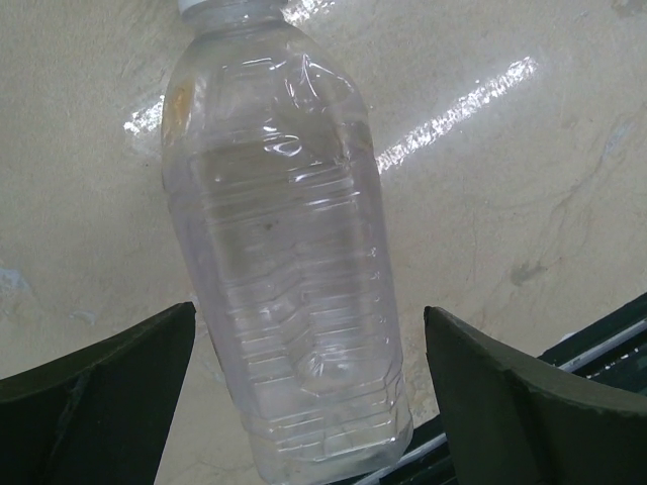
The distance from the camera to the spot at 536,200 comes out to 9.3 inches.
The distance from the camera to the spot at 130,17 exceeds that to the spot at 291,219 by 1.4 inches.
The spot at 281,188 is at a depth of 5.4 inches.
